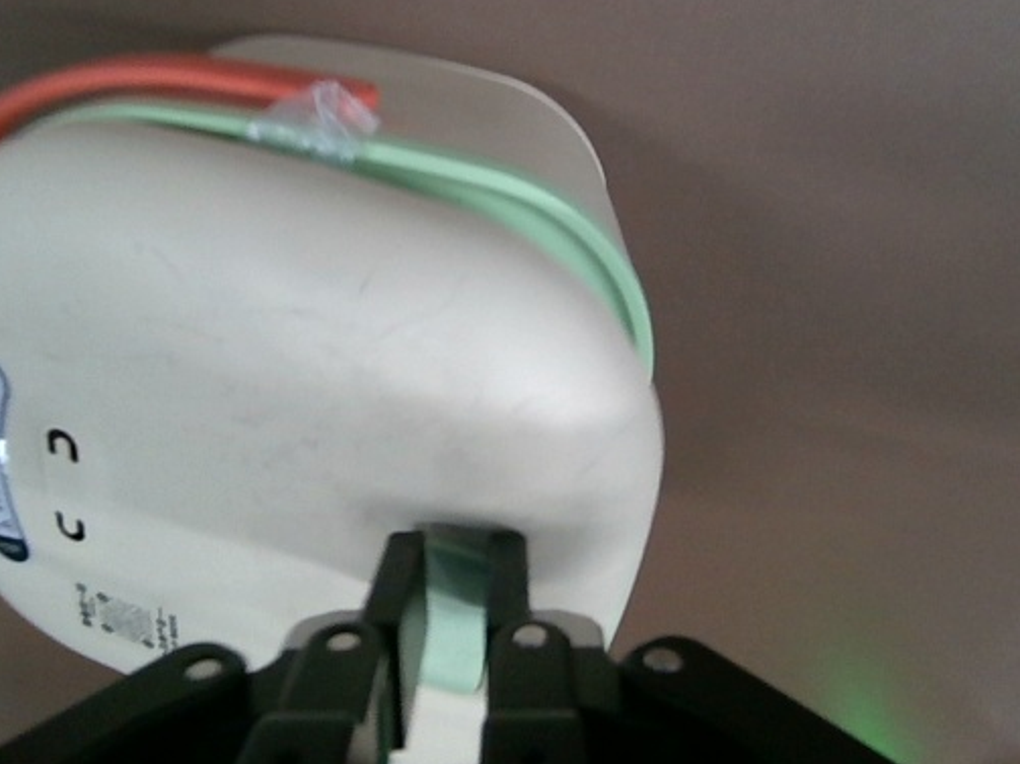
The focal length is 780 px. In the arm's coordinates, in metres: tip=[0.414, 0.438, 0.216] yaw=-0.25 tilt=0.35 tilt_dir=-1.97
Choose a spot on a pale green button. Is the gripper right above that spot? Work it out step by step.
Pale green button: at (453, 623)
Where the gripper would land: (465, 555)
Offset right in the image: about -0.002 m
Offset up in the image: about -0.012 m
Image right, in the arm's axes = (cos(yaw), sin(yaw)) = (cos(-0.25), sin(-0.25)) = (0.969, -0.247)
Image up, in the arm's axes = (-sin(yaw), cos(yaw)) = (0.247, 0.969)
Move = offset right * image right + offset up * image up = -0.002 * (0.969, -0.247) + (-0.012) * (0.247, 0.969) = (-0.005, -0.011) m
Goal = tip + move = (0.414, 0.438) + (-0.005, -0.011) = (0.409, 0.427) m
Length of the move = sqrt((-0.005)^2 + (-0.011)^2) = 0.012 m
Lined up (within 0.02 m)? 0.012 < 0.02, so yes
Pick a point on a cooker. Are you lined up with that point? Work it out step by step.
Cooker: at (262, 347)
Where the gripper would land: (465, 555)
Offset right in the image: about -0.039 m
Offset up in the image: about 0.040 m
Image right, in the arm's axes = (cos(yaw), sin(yaw)) = (cos(-0.25), sin(-0.25)) = (0.969, -0.247)
Image up, in the arm's axes = (-sin(yaw), cos(yaw)) = (0.247, 0.969)
Move = offset right * image right + offset up * image up = -0.039 * (0.969, -0.247) + 0.040 * (0.247, 0.969) = (-0.028, 0.048) m
Goal = tip + move = (0.414, 0.438) + (-0.028, 0.048) = (0.386, 0.486) m
Length of the move = sqrt((-0.028)^2 + 0.048^2) = 0.056 m
Lined up (within 0.02 m)? 0.056 >= 0.02, so no
